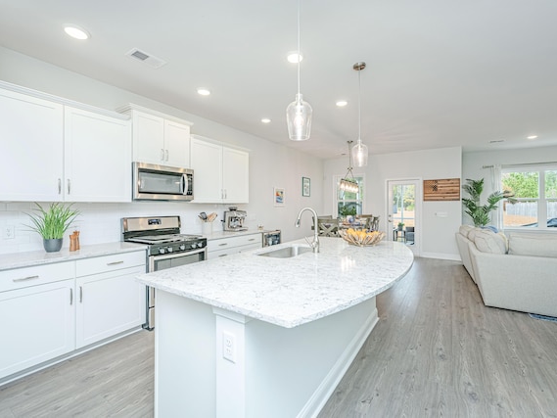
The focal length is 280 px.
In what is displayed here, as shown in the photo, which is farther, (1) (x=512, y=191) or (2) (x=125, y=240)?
(1) (x=512, y=191)

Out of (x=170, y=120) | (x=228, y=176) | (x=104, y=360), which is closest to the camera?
(x=104, y=360)

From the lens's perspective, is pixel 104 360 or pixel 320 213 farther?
pixel 320 213

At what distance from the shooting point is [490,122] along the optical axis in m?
4.55

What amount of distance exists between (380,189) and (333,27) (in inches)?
224

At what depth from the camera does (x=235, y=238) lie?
13.3ft

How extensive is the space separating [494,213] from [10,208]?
29.8 ft

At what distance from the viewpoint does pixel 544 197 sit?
667cm

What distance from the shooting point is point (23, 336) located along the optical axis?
6.83 ft

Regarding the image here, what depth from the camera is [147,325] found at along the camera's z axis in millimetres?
2929

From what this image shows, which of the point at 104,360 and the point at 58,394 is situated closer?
the point at 58,394

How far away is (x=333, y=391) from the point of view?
1959 mm

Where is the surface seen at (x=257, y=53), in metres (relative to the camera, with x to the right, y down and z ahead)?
(-0.18, -1.37, 2.49)

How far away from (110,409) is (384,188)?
6885 millimetres

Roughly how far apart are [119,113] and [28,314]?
81.8 inches

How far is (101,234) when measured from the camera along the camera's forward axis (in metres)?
3.04

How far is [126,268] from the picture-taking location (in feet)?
8.91

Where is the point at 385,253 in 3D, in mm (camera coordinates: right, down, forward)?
(898, 371, 2362)

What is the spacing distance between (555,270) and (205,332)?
3845 mm

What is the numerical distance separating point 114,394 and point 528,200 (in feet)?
29.0

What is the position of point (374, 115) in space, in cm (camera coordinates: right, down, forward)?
(141, -138, 414)

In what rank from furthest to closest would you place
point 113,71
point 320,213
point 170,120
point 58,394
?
1. point 320,213
2. point 170,120
3. point 113,71
4. point 58,394

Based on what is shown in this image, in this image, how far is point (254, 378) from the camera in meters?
1.23
